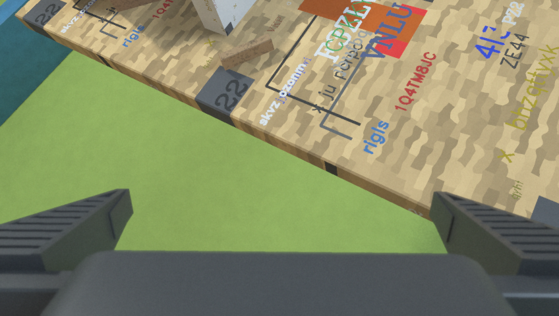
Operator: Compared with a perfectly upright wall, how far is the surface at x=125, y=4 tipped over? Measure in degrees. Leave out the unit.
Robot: 0
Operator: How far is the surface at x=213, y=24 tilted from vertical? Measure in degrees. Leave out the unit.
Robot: 0
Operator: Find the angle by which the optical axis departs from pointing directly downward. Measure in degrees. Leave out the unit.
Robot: 28
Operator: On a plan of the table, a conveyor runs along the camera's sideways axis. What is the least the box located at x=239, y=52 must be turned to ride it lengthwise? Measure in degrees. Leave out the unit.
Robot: 21
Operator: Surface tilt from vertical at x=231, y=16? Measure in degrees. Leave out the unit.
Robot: 0
